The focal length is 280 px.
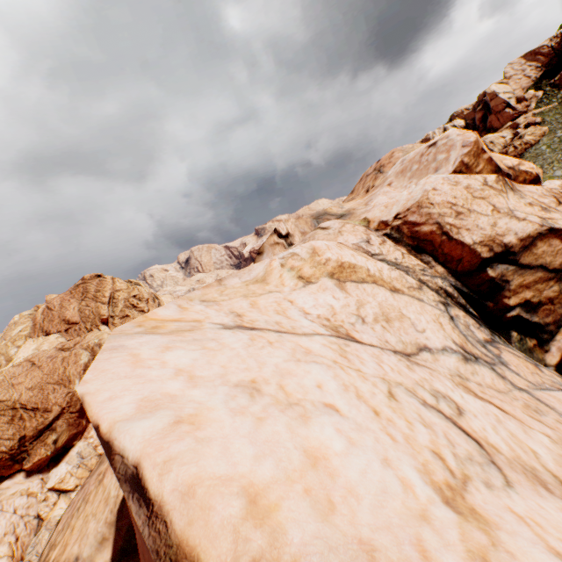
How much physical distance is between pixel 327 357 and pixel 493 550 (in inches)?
111

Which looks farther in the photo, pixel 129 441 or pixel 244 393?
pixel 244 393

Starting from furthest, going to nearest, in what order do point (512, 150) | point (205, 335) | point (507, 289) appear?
point (512, 150), point (507, 289), point (205, 335)

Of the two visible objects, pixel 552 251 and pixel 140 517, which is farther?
pixel 552 251

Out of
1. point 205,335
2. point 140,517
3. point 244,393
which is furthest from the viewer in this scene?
point 205,335

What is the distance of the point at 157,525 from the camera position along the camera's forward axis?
6.67ft

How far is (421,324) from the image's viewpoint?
8484 millimetres

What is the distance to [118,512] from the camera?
894 centimetres

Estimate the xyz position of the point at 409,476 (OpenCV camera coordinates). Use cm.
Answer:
(136, 207, 297)

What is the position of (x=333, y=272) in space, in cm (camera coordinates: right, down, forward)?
(168, -27, 905)

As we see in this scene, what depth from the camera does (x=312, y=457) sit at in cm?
265

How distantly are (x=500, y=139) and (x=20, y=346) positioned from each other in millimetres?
105887

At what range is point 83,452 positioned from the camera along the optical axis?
4634cm

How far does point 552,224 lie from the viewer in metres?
11.2

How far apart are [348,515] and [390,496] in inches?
24.1

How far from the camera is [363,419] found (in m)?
3.59

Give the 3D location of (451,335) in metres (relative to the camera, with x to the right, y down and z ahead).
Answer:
(5.44, 1.72, 8.95)

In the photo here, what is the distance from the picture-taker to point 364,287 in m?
9.08

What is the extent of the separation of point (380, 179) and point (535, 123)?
59.4 metres

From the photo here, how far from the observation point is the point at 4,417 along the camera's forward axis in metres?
40.1

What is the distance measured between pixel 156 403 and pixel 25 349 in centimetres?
6878

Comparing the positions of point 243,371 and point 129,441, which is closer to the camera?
point 129,441

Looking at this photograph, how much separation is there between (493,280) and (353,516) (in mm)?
12318
